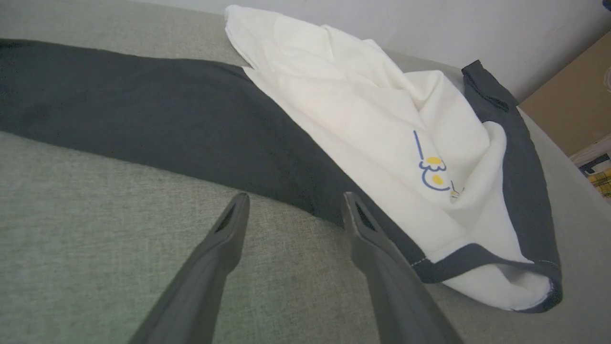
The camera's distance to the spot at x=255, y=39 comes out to 23.7 centimeters.
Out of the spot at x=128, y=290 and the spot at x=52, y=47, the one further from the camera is the spot at x=52, y=47.
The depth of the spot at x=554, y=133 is 76.5 centimeters.
